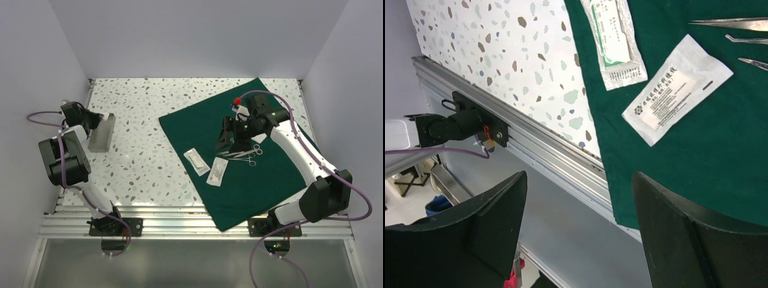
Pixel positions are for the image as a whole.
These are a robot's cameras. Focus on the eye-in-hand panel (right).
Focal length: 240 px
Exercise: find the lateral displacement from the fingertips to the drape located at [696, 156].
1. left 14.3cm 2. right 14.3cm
2
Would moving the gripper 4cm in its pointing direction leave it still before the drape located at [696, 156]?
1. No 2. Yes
2
